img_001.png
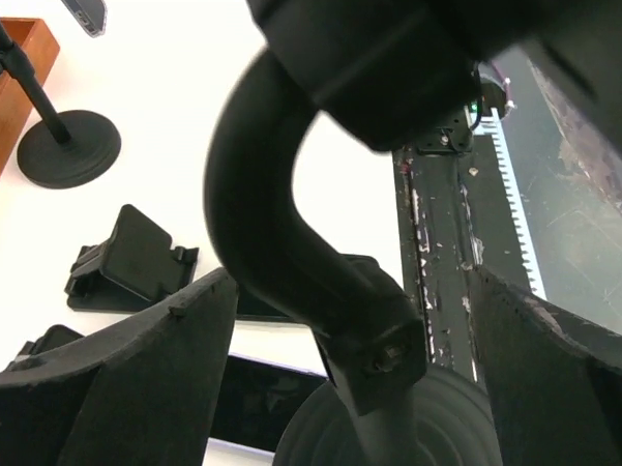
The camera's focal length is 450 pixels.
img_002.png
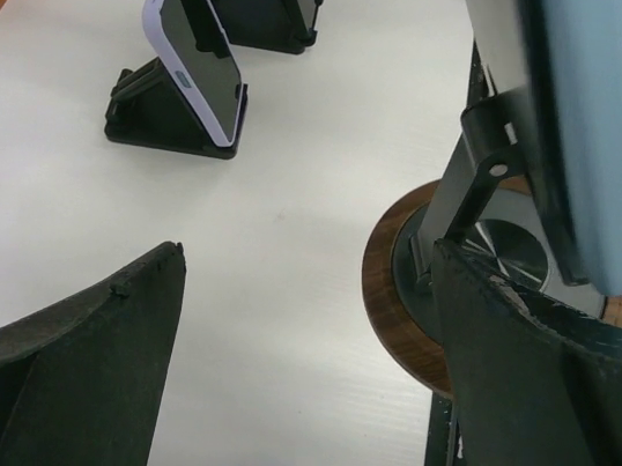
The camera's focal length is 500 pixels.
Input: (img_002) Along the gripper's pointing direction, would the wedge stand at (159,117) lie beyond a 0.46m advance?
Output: no
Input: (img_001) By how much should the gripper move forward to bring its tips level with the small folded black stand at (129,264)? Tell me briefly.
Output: Around 0.13m to go.
